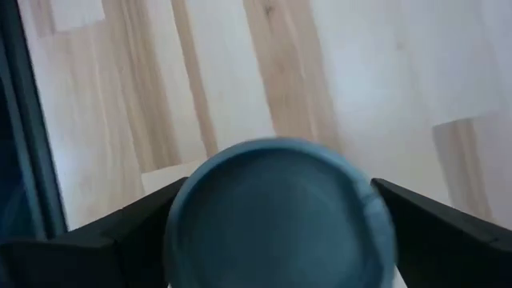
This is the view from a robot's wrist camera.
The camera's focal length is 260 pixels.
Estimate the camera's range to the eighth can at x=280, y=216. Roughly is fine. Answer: roughly 9 centimeters
